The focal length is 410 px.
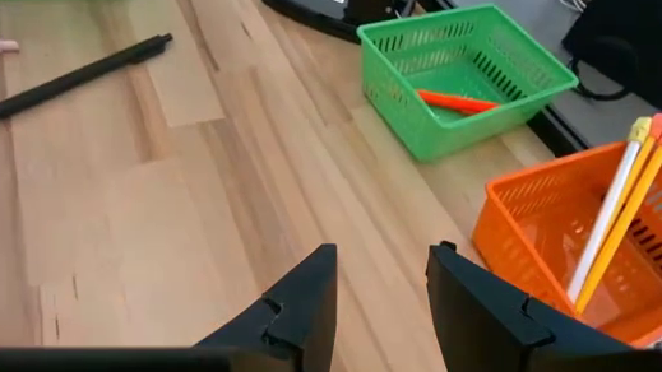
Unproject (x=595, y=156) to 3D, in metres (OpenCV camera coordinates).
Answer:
(0.184, -0.021, 0.279)

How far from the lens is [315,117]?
33.3 centimetres

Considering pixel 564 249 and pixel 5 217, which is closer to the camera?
pixel 5 217

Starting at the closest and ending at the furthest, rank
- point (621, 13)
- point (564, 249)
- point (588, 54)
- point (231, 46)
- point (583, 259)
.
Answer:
point (583, 259), point (564, 249), point (231, 46), point (621, 13), point (588, 54)

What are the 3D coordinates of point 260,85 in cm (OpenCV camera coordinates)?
(-5.7, -8.2, 34.4)

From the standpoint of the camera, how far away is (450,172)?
323 mm

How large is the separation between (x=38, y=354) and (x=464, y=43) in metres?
0.409

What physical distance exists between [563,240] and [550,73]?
0.141 m

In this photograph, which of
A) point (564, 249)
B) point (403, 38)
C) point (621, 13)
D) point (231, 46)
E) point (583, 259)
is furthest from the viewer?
point (621, 13)

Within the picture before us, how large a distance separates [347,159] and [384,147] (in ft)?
0.114

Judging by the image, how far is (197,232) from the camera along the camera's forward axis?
0.260 meters

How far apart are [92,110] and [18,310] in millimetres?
145

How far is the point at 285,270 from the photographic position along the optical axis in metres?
0.254

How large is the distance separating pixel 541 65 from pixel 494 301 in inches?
13.10

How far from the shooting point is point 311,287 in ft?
0.258

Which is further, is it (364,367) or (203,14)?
(203,14)

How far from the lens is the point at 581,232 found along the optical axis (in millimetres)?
302

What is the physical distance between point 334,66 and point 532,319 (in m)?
0.336

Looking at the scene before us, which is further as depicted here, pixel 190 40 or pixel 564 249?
pixel 190 40

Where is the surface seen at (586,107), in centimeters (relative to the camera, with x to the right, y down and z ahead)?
(110.9, -34.0, 174.1)

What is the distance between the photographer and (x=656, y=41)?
5.508ft

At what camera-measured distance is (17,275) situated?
8.98 inches

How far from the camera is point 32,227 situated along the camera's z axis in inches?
9.64
